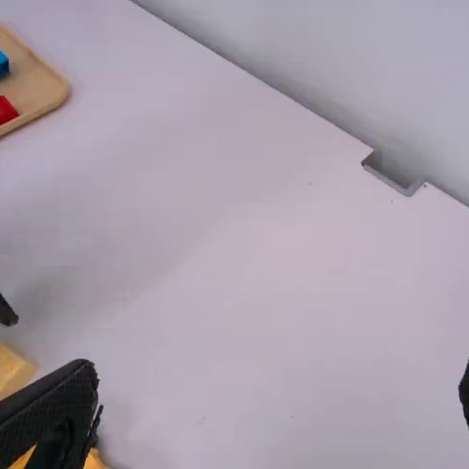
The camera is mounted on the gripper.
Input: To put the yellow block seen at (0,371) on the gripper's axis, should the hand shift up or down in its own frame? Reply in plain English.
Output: The gripper should go down.
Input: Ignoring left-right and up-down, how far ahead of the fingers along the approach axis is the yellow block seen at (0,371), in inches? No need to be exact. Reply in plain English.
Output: Something like 5 inches.
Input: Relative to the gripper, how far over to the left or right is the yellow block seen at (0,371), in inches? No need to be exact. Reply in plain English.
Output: Maybe 8 inches to the left.
